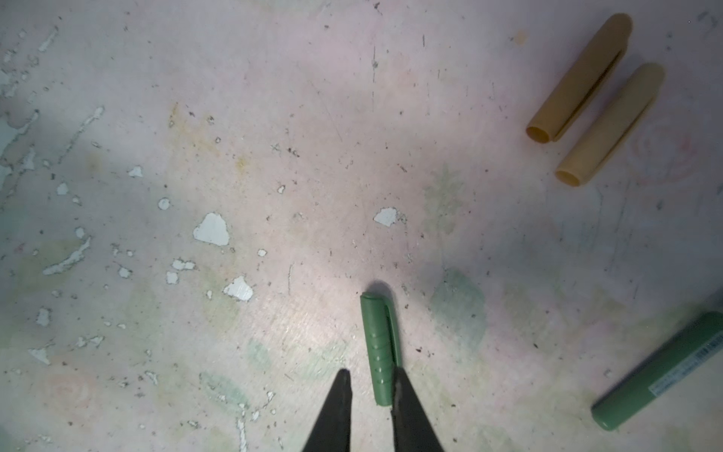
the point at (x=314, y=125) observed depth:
14 centimetres.
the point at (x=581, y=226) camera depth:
13 centimetres.
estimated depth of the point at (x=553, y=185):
13 centimetres.
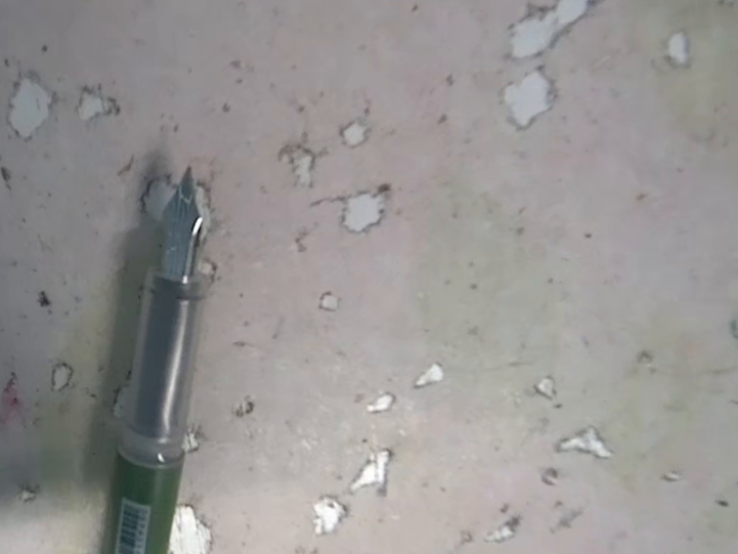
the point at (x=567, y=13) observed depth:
13 centimetres.
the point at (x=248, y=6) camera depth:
11 centimetres.
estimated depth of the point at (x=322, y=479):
13 centimetres.
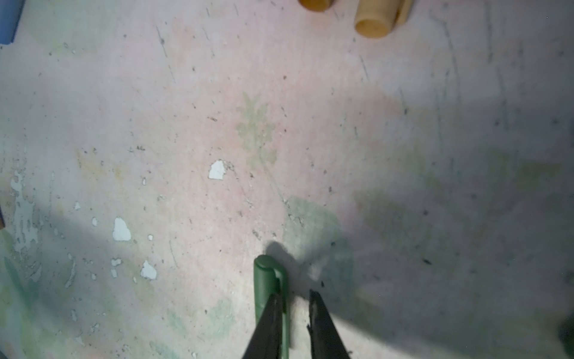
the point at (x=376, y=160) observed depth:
8 centimetres.
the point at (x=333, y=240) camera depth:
9 centimetres.
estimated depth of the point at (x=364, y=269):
9 centimetres.
